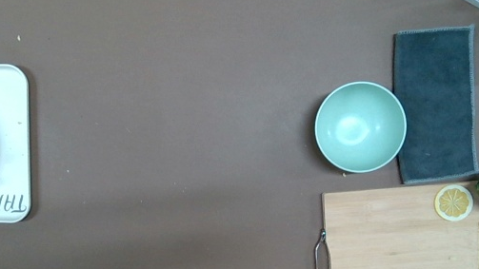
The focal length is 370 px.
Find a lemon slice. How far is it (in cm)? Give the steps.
Location: (454, 202)
Edge pixels: (434, 202), (472, 202)
Apparent span = 472 − 434 = 38 px
Actual span ≈ 5.9 cm
Depth = focal length × actual span ÷ apparent span = 370 × 5.9 ÷ 38 = 57.4 cm
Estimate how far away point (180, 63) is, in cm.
59.7
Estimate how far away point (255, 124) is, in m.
0.598
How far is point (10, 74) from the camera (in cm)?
61.1
